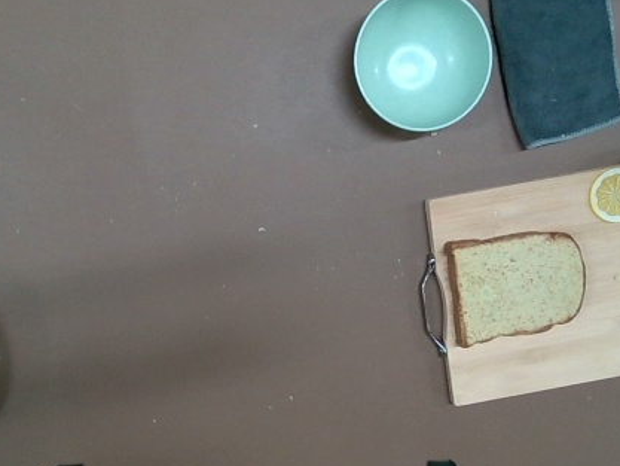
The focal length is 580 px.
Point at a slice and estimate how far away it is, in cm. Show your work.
Position in the image: (518, 282)
Edges: (454, 294), (584, 277)
Apparent size = √((584 − 454)² + (294 − 277)²) = 131 px
Physical size ≈ 14.9 cm
Distance = focal length × physical size / apparent size = 580 × 14.9 / 131 = 66.0 cm
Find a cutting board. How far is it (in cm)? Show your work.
Position in the image: (602, 344)
Edges: (565, 176), (602, 379)
Apparent size = √((602 − 565)² + (379 − 176)²) = 206 px
Physical size ≈ 23.7 cm
Distance = focal length × physical size / apparent size = 580 × 23.7 / 206 = 66.7 cm
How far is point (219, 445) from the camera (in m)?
0.658
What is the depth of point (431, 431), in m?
0.667
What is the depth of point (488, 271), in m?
0.630
